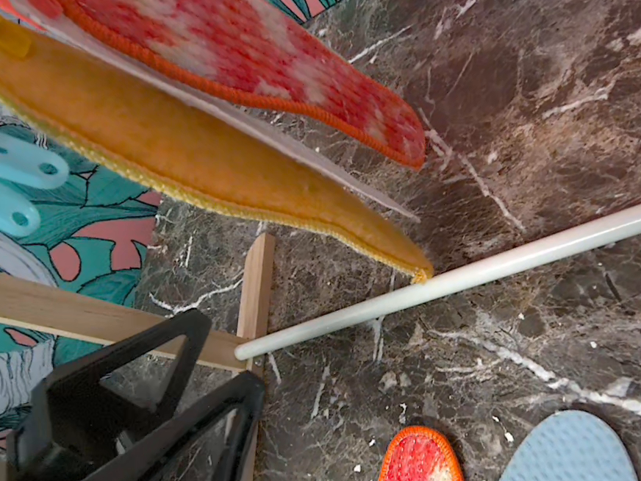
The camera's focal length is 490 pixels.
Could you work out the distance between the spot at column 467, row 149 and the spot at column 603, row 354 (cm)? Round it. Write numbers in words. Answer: seventeen centimetres
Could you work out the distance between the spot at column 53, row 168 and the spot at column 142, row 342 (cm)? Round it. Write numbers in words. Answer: fourteen centimetres
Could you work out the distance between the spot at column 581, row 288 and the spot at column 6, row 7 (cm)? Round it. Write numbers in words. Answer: twenty-eight centimetres
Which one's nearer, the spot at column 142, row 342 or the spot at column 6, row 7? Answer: the spot at column 6, row 7
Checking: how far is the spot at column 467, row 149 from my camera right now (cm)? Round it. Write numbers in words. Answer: thirty-five centimetres
